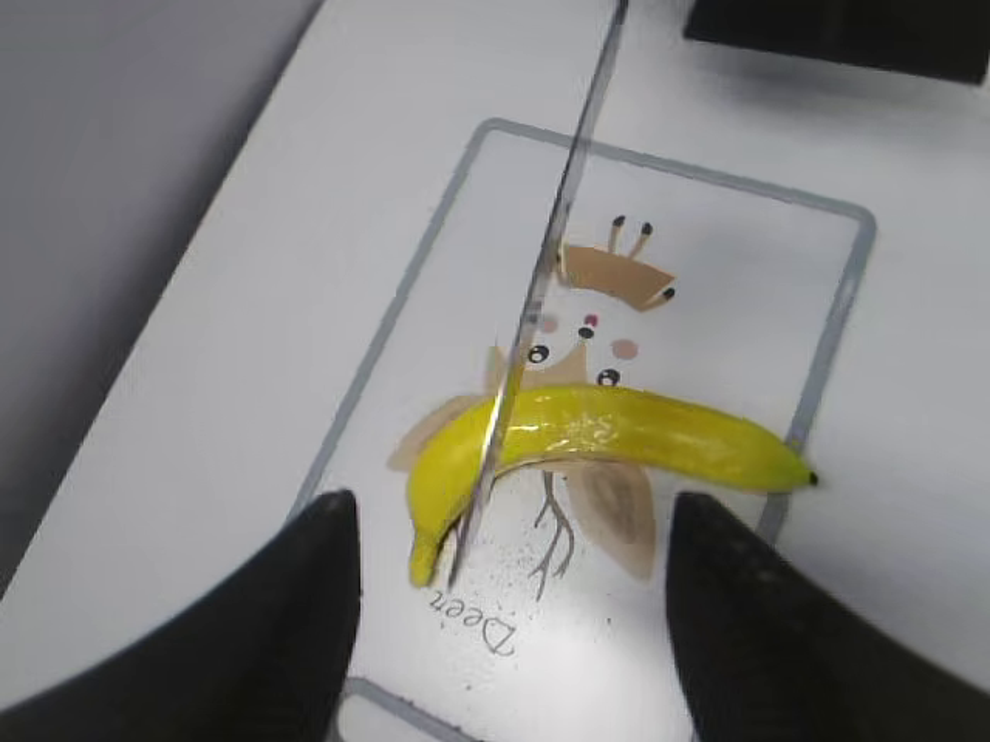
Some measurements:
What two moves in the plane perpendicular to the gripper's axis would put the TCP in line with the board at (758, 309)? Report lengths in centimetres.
Move 12.2 centimetres right and 3.9 centimetres down.
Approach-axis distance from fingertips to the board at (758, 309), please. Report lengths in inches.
Something like 10.0 inches.
